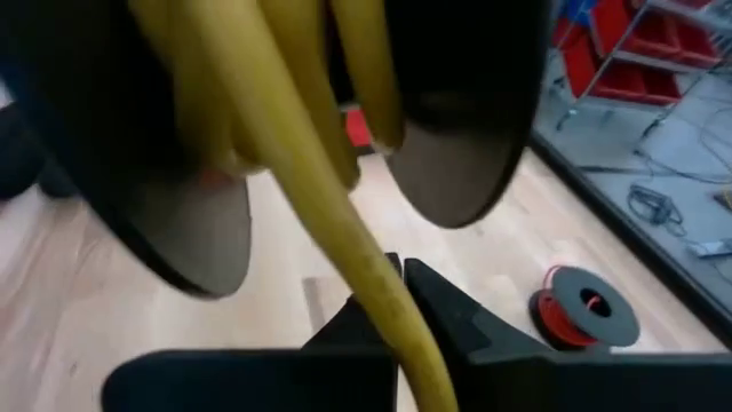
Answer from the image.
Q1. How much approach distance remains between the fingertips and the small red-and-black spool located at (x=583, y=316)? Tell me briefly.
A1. Around 11.9 centimetres to go.

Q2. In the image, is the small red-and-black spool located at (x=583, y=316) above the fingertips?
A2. No.

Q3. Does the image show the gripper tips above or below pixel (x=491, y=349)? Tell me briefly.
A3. In the image, the gripper tips are above pixel (x=491, y=349).

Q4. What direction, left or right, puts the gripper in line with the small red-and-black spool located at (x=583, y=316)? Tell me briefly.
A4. From what I can see, right.

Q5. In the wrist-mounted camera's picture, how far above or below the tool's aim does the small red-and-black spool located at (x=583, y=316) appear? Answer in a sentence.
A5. Moving 10.6 centimetres down aligns it.

